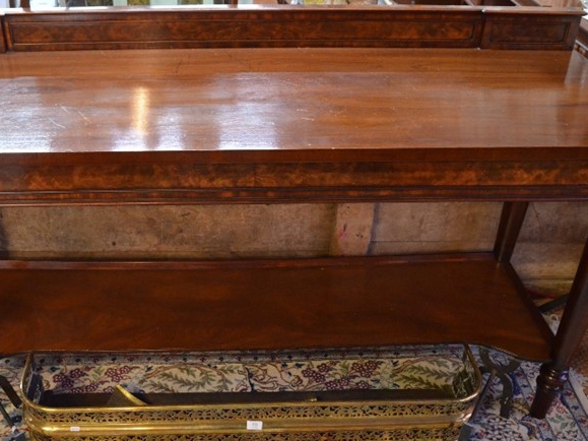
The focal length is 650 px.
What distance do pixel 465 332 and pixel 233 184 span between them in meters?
0.90

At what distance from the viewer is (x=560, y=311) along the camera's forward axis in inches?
89.7

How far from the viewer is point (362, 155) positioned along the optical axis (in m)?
1.21

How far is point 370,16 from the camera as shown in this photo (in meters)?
1.71

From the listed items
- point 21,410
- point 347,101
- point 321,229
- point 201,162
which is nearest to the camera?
point 201,162

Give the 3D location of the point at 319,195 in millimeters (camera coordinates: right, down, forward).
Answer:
(49, -49, 1296)

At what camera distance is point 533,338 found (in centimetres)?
181

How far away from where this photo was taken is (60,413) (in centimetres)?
154

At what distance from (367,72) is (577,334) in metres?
0.83

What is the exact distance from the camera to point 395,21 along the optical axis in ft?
5.67

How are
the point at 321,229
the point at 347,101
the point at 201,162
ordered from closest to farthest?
the point at 201,162, the point at 347,101, the point at 321,229

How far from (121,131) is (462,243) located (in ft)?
4.27

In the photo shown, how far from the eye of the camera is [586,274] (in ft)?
5.13

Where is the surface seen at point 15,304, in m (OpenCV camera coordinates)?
(-0.78, 0.24, 1.79)

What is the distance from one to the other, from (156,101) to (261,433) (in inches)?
33.9

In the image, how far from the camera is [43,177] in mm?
1204

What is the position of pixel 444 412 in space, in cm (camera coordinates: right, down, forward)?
(37, 48, 166)

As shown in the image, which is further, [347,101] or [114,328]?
[114,328]

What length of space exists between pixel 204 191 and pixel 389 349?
1.04 metres

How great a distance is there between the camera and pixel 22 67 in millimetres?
1519

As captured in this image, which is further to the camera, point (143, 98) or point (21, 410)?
point (21, 410)

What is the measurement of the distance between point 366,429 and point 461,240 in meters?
0.77

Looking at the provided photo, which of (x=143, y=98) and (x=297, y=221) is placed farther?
(x=297, y=221)
